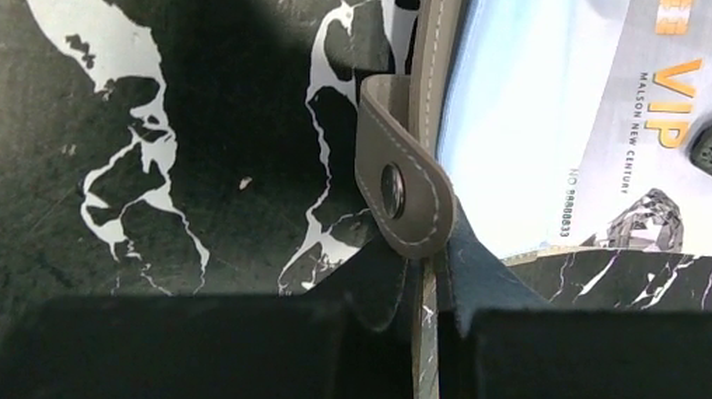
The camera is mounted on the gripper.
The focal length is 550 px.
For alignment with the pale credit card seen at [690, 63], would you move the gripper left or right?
right
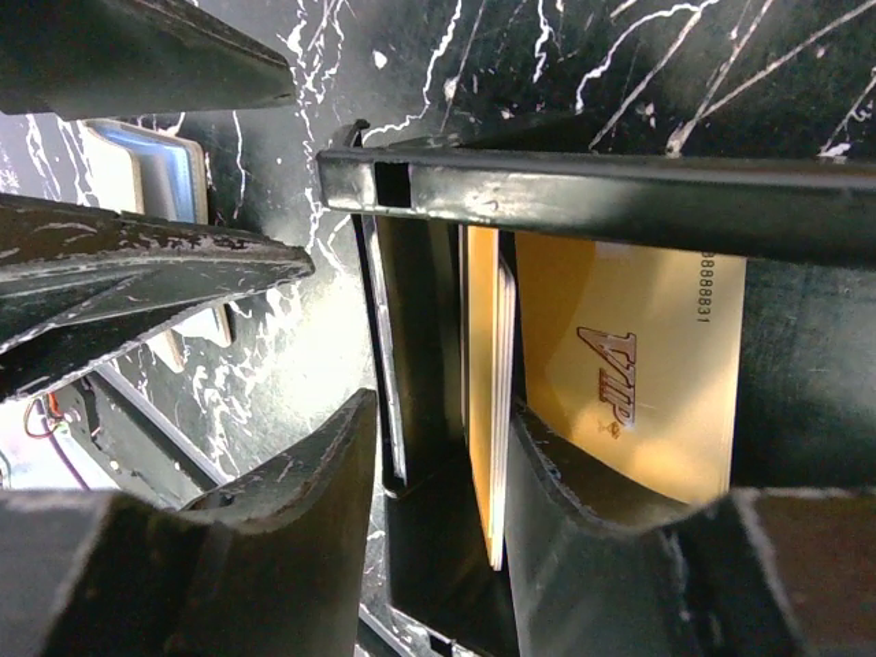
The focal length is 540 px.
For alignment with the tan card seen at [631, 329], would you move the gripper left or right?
right
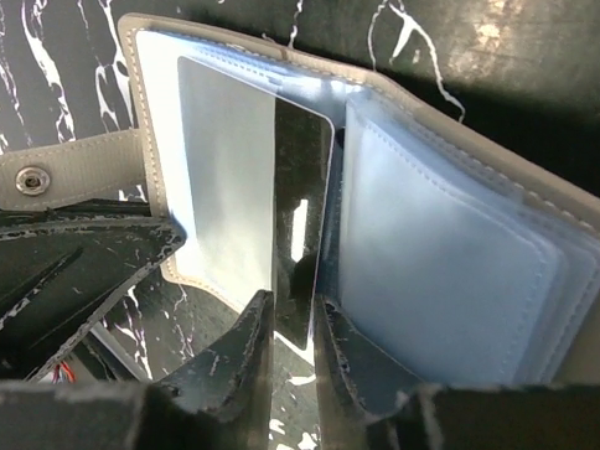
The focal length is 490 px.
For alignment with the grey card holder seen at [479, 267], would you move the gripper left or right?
right
